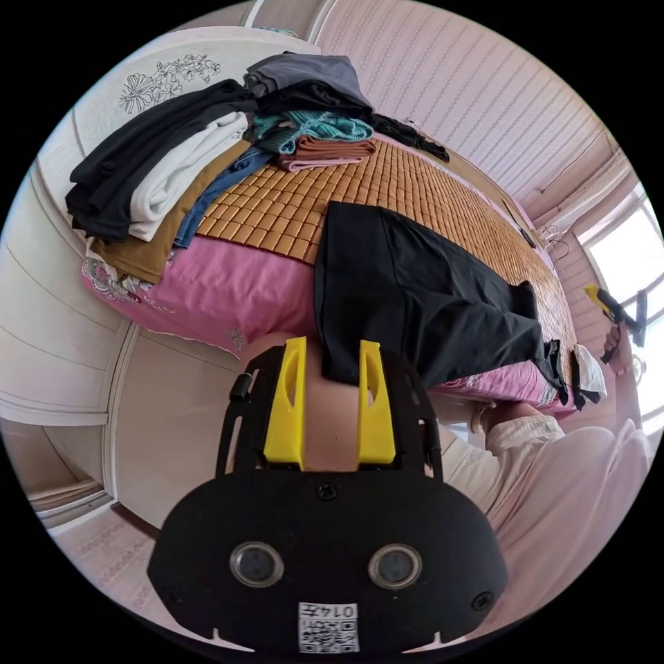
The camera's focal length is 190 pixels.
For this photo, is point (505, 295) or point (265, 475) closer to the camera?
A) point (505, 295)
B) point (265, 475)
B) point (265, 475)
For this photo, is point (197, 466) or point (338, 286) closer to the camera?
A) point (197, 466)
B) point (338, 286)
B) point (338, 286)
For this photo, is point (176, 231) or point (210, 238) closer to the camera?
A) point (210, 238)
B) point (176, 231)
B) point (176, 231)
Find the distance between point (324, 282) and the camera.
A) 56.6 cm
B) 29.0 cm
B) 29.0 cm
